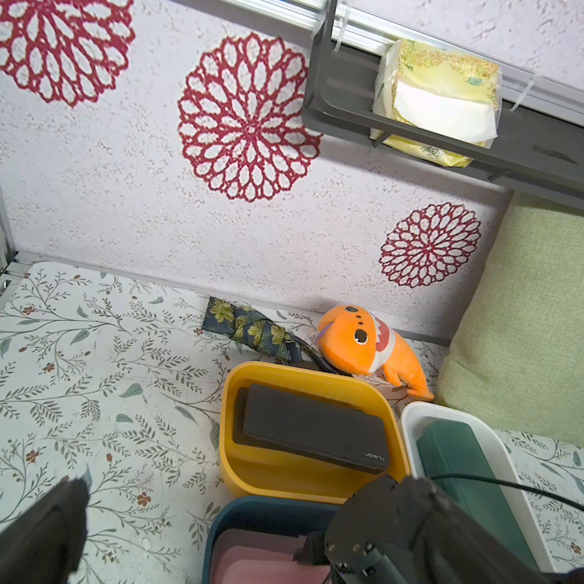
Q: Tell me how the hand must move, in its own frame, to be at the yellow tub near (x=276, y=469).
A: right: 3.1 cm; down: 29.1 cm; forward: 24.3 cm
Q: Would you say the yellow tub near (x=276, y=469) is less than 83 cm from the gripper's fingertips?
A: yes
